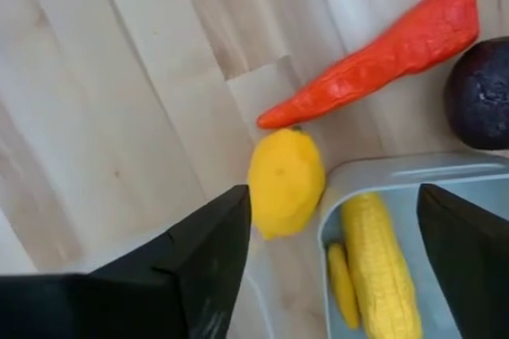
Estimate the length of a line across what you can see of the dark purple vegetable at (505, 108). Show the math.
Physical span ≈ 6.1 cm
Edge pixels: (505, 37), (505, 149)
Span in the image = 149 - 37 = 112 px
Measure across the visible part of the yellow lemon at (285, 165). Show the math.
Physical span ≈ 6.2 cm
Edge pixels: (282, 128), (291, 234)
Span in the image = √((291 - 282)² + (234 - 128)²) = 106 px
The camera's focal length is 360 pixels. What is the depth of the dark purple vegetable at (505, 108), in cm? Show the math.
Depth = focal length × physical span / span in the image = 360 × 6.1 / 112 = 19.6 cm
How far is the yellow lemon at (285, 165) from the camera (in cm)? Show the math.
Depth = focal length × physical span / span in the image = 360 × 6.2 / 106 = 21.1 cm
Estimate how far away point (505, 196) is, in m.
0.236
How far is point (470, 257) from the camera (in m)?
0.078
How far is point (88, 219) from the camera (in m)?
0.246
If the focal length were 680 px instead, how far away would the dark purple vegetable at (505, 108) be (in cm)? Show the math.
Depth = focal length × physical span / span in the image = 680 × 6.1 / 112 = 37.0 cm
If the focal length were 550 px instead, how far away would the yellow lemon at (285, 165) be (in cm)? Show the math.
Depth = focal length × physical span / span in the image = 550 × 6.2 / 106 = 32.2 cm
